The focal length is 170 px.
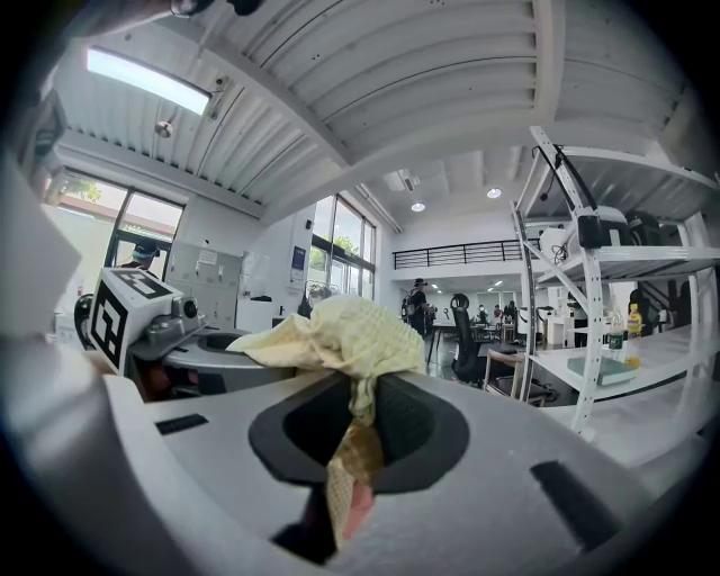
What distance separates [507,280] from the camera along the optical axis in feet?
18.621

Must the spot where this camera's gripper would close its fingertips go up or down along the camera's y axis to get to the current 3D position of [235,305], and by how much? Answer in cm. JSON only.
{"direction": "down", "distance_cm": 24.8}

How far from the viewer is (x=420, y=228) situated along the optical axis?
7144 millimetres

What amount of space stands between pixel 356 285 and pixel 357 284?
2.72 inches

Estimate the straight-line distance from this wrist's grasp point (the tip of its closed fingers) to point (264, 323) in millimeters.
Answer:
2590

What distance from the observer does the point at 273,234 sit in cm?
295.0

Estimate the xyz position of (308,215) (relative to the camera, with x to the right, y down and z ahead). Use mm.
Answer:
(-1227, -1545, 3642)

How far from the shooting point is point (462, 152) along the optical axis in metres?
1.157

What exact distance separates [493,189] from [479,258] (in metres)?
2.615

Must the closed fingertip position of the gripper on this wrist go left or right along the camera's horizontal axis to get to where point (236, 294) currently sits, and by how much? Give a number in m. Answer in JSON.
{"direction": "left", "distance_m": 1.669}

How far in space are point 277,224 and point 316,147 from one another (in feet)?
6.266

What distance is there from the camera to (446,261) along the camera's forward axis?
6.530m

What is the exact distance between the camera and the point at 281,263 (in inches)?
121.25

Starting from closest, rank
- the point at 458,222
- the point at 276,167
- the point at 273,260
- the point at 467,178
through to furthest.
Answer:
the point at 276,167, the point at 273,260, the point at 467,178, the point at 458,222

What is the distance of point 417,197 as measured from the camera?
6.539 metres

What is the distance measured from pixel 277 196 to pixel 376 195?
4.517 metres

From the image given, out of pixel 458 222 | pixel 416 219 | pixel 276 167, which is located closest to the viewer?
pixel 276 167

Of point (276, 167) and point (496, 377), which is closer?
point (496, 377)

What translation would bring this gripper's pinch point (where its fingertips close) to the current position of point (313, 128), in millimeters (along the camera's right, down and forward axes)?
(-416, -1381, 1026)

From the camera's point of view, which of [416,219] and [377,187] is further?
[416,219]

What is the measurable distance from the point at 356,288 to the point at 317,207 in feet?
9.489

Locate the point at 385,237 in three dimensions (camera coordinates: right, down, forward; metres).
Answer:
(0.991, -1.943, 7.162)

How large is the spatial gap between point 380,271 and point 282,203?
16.092ft

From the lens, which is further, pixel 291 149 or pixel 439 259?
pixel 439 259

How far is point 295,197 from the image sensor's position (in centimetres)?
206.4

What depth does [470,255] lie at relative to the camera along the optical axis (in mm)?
6056

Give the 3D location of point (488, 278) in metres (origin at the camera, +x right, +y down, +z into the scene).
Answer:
(5.015, -0.173, 5.831)
